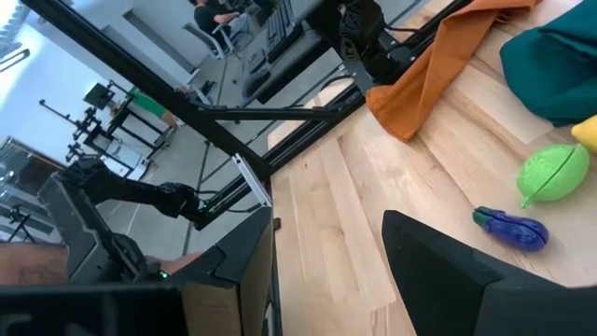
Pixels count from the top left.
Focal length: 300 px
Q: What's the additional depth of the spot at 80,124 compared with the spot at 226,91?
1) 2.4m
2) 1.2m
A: 2
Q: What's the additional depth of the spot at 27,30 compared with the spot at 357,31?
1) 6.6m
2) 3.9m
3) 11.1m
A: 2
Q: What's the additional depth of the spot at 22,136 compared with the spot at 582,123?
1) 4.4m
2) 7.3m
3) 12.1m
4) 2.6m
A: 1
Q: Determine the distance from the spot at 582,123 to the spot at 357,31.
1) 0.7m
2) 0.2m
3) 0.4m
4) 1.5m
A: 3
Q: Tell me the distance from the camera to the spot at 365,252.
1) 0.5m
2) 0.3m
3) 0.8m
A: 1
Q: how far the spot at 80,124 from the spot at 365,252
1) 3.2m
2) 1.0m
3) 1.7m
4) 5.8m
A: 4
